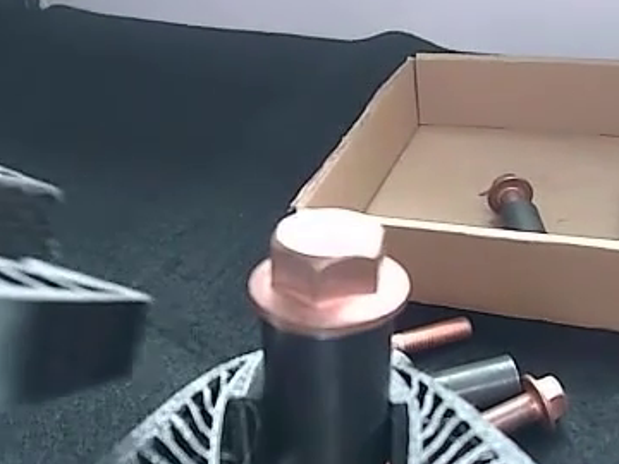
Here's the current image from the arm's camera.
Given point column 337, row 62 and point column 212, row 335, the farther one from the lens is point column 337, row 62.
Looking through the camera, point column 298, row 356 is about 11.2 centimetres away.
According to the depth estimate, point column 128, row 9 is 68.9 centimetres from the camera.
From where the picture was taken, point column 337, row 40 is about 58.0 centimetres away.
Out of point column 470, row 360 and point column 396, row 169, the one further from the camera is point column 396, row 169.
